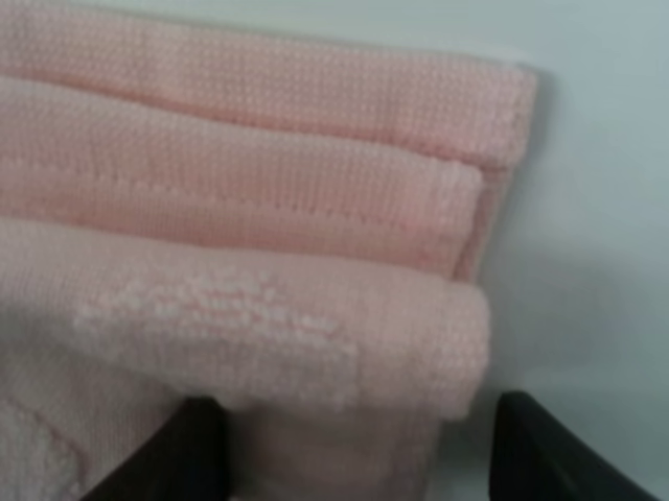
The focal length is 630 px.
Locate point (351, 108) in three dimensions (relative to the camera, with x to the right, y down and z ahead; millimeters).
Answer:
(2, -21, 94)

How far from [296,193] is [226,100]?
1.7 cm

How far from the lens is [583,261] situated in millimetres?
111

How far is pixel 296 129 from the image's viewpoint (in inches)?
3.79

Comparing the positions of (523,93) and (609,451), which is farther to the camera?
(609,451)

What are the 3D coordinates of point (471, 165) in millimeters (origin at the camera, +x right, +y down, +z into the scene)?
(21, -13, 97)

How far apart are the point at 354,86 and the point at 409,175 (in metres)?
0.016

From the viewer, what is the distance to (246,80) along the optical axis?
0.094m

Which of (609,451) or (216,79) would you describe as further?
(609,451)

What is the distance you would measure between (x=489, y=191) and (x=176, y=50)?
52mm

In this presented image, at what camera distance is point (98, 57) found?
9.4 centimetres

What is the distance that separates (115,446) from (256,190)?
5.4 cm

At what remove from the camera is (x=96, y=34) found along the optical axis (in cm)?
9.3

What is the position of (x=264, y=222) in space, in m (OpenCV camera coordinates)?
(-0.011, -0.005, 0.100)

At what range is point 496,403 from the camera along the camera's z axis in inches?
4.73

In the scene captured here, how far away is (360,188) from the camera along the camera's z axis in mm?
97

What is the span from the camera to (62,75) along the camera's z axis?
9.5 cm

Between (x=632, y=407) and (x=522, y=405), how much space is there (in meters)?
0.035

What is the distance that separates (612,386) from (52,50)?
0.112 meters

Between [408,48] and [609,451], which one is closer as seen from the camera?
[408,48]

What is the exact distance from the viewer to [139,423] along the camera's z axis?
0.112 meters
